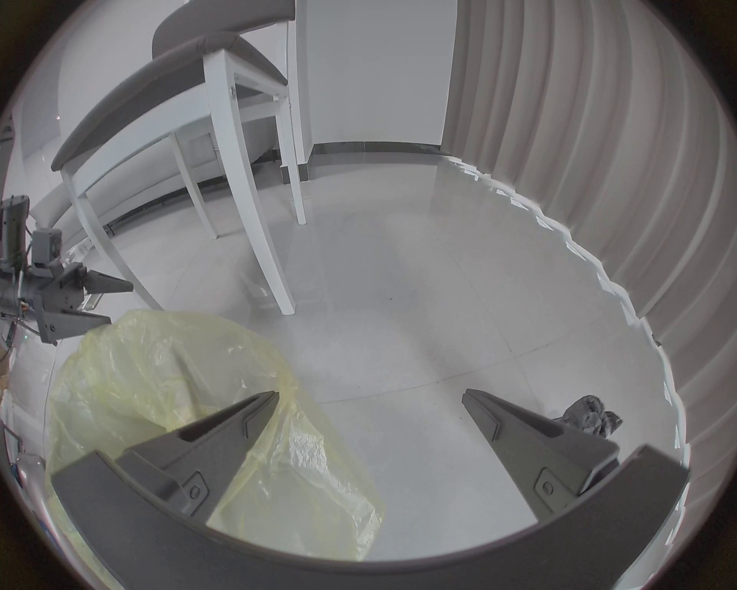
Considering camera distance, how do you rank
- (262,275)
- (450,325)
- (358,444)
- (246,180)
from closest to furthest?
1. (246,180)
2. (358,444)
3. (450,325)
4. (262,275)

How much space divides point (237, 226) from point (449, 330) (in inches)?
30.84

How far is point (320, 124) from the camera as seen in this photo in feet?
4.104

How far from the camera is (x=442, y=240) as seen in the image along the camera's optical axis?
58.6cm

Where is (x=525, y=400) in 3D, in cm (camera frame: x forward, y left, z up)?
(27.3, -28.2, -19.0)

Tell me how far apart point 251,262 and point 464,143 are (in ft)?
5.711

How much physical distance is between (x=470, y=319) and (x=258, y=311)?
455mm

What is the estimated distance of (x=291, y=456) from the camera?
8.69 inches

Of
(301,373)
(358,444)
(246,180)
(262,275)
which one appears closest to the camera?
(246,180)

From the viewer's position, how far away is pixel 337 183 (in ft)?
3.010

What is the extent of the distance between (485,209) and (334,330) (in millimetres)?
853

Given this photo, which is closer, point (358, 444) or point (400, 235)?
point (358, 444)

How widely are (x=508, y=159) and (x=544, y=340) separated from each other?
3.857 feet

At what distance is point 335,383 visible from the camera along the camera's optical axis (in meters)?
0.305

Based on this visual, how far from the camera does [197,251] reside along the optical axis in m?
0.549

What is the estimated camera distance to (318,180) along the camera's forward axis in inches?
37.28

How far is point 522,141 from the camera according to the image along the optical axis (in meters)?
0.776

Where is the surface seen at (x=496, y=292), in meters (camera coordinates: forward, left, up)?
(0.444, -0.317, 0.007)

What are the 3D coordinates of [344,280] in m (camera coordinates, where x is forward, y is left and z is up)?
(0.460, 0.058, 0.035)

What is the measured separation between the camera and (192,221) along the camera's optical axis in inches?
27.95

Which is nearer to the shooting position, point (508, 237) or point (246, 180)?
point (246, 180)

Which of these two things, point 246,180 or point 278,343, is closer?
point 246,180

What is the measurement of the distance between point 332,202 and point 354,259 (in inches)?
15.12
